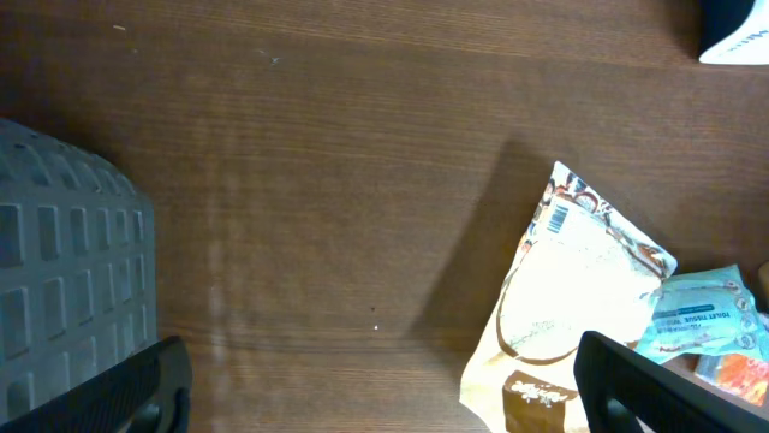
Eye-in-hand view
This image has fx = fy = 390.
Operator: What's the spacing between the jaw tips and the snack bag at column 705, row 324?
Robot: 357 mm
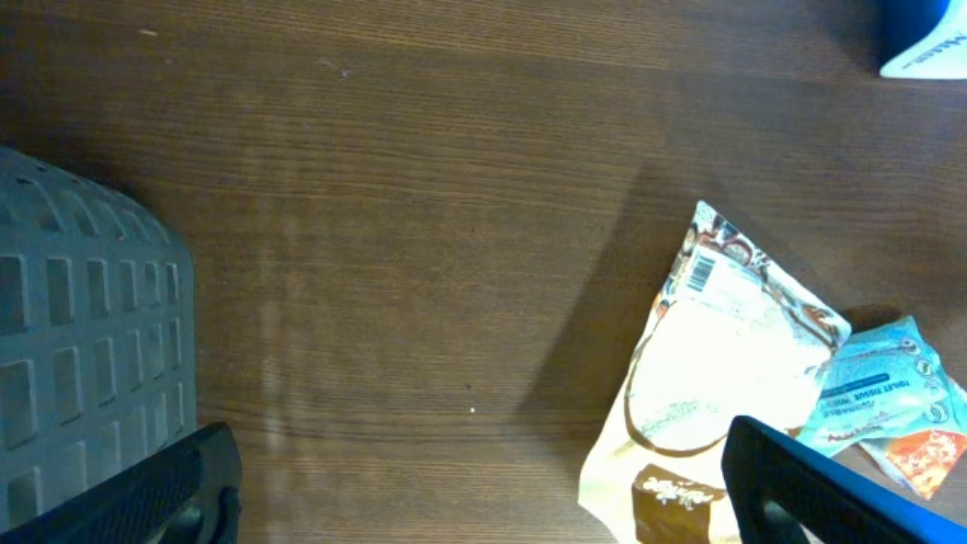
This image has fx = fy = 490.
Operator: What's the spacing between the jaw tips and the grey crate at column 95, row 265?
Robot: 211 mm
